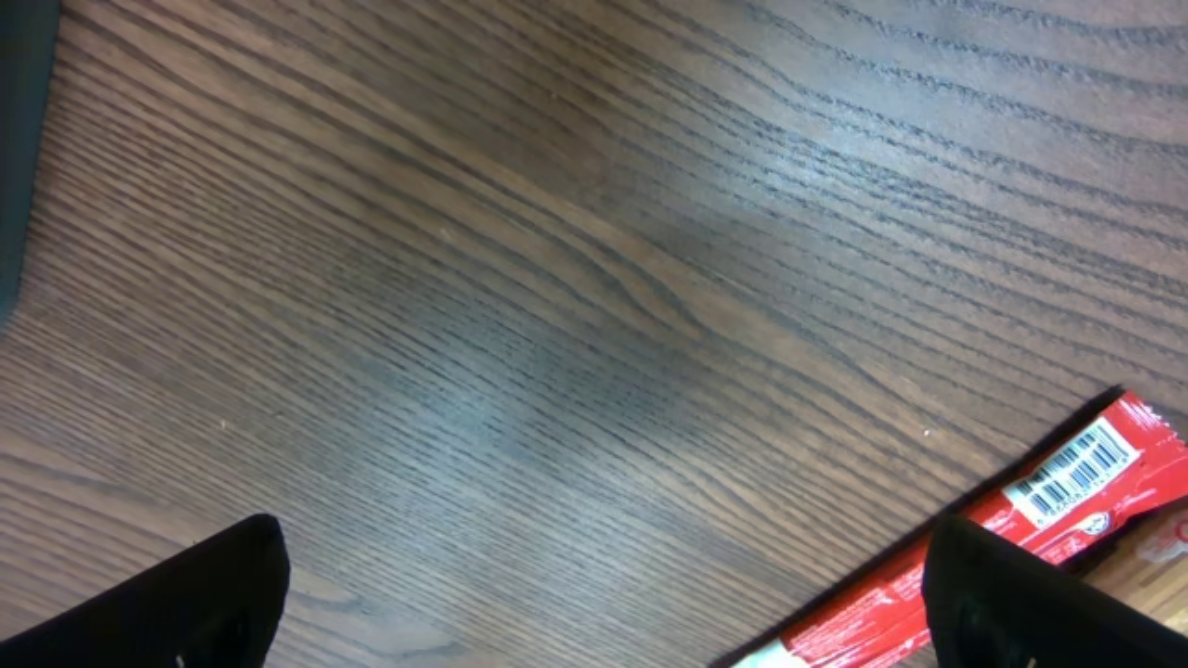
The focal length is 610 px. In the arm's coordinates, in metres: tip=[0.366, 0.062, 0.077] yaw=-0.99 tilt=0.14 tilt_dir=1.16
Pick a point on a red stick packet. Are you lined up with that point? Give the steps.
Red stick packet: at (1110, 474)
Going straight down, the gripper lands at: (616, 356)
Error right in the picture ~ 0.140 m
Error up in the picture ~ -0.027 m
Picture right, in the arm's axes = (cos(yaw), sin(yaw)) = (cos(-0.99), sin(-0.99)) = (0.549, -0.836)
Picture up, in the arm's axes = (-sin(yaw), cos(yaw)) = (0.836, 0.549)
Move = error right * picture right + error up * picture up = 0.140 * (0.549, -0.836) + (-0.027) * (0.836, 0.549) = (0.054, -0.132) m
New position = tip + move = (0.366, 0.062) + (0.054, -0.132) = (0.420, -0.070) m
Length of the move = sqrt(0.054**2 + (-0.132)**2) = 0.143 m
Lined up (within 0.02 m)? 0.143 >= 0.02, so no
